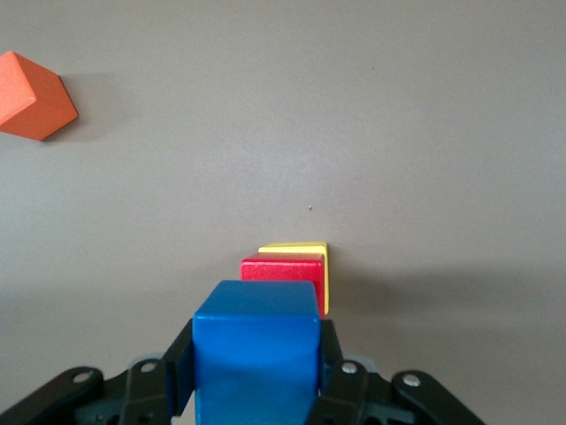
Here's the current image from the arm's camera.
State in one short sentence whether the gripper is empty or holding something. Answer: The gripper is holding a blue block.
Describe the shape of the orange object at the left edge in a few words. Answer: A cube-like block
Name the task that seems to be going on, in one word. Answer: Stacking
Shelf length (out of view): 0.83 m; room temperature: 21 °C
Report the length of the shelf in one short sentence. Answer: The shelf is 0.83 m long.
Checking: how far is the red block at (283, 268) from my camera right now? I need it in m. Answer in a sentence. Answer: The distance between the lens and the red block at (283, 268) is 0.198m.
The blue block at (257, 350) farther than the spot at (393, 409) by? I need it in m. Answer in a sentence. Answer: The distance from the camera to the blue block at (257, 350) exceeds that to the spot at (393, 409) by 0.026m.
